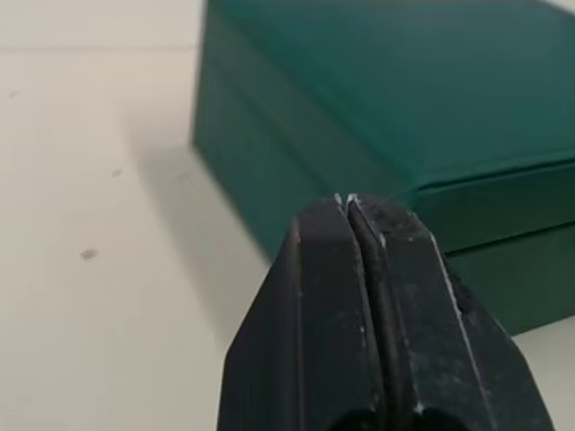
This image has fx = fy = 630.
1. Depth reading at point (262, 24) in cm? Tell me briefly.
In this image, the depth of point (262, 24) is roughly 26.1cm.
2. camera to point (539, 396) distance pls
Use cm. Tell me briefly.
The estimated depth of point (539, 396) from the camera is 6.3cm.
3. Between point (262, 24) and point (392, 106), how far is it in cm? Tell me briefly.
Going straight from point (392, 106) to point (262, 24) covers 8.2cm.
4. What's the distance to point (392, 106) from the camera position in cm? Tell me briefly.
Seen from the camera, point (392, 106) lies at a depth of 20.9cm.
5. closest to cam between point (388, 275) and point (572, 185)? Tell me briefly.
Out of point (388, 275) and point (572, 185), closest to the camera is point (388, 275).
6. Estimate the camera's range to point (310, 110). Use cm. Tell me briefly.
The range from the camera to point (310, 110) is 21.9cm.
7. What's the depth of point (194, 211) in this frame in cm? Tell me briefly.
In this image, the depth of point (194, 211) is roughly 28.7cm.
